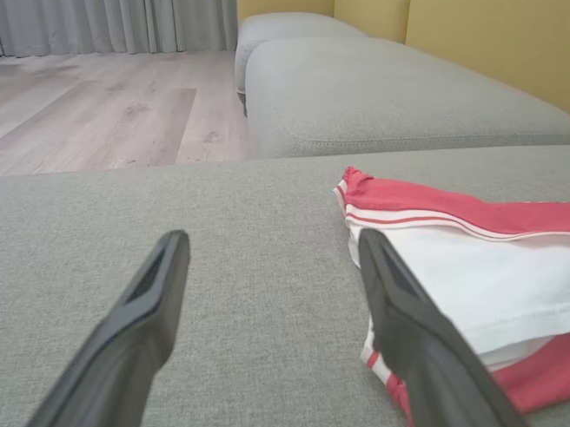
Depth to the point at (334,287), please. [mm] Roughly is fine.
Answer: 267
What is the depth value of the point at (528,246)? [mm] Roughly is fine.
Answer: 254
Going by depth from the camera, is the point at (532,47) the nearer one relative to the point at (279,14)?
Answer: Yep
Can you tell how far the point at (149,289) is from the camera? [mm] Roughly is fine.
Answer: 86
